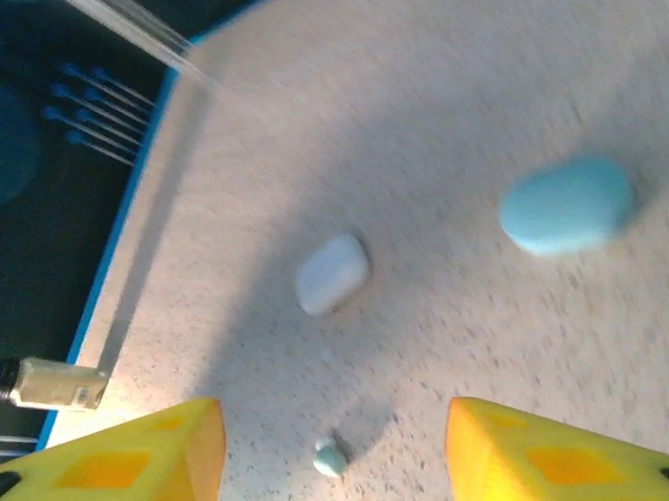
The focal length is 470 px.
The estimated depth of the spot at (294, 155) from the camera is 440 millimeters.
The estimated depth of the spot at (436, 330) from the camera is 278 millimeters.
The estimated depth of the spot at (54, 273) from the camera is 674 millimeters.
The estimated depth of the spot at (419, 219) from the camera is 314 millimeters.
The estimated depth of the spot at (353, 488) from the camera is 279 millimeters.
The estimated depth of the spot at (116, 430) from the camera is 76 millimeters.
